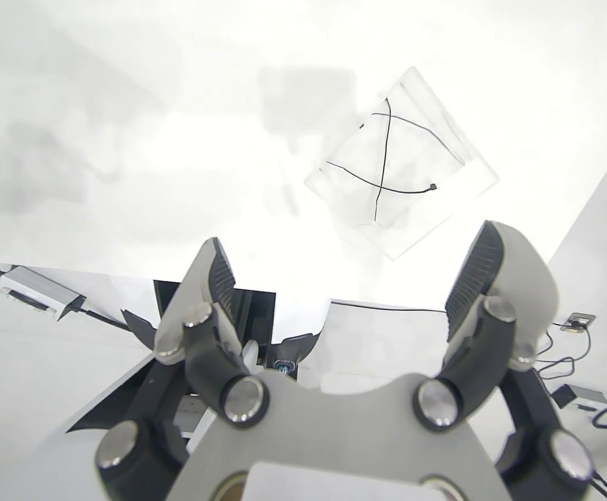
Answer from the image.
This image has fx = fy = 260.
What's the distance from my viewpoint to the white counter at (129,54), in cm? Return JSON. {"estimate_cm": 17.5}
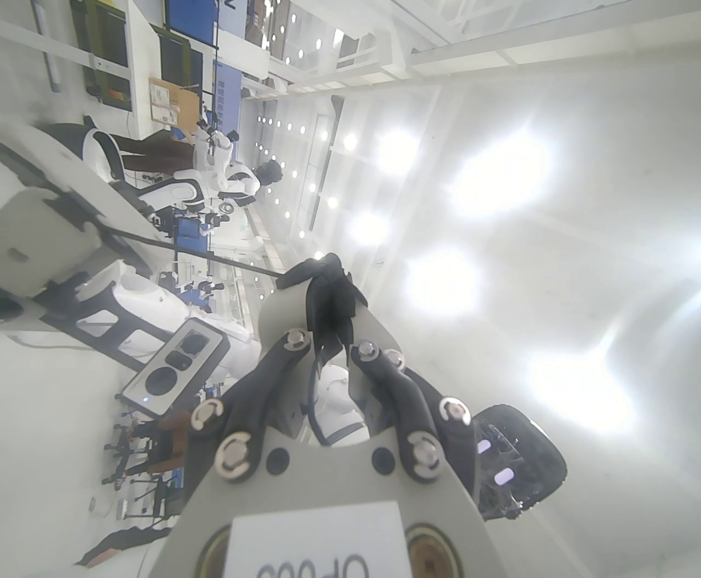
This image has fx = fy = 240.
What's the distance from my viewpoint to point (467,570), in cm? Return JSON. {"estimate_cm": 4.8}
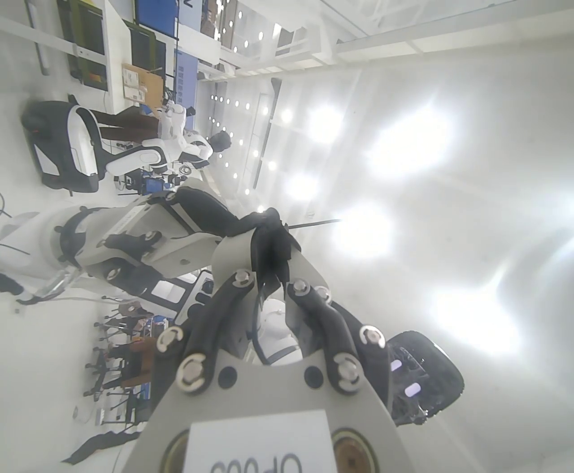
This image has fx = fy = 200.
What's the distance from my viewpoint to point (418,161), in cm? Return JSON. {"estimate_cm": 458.2}
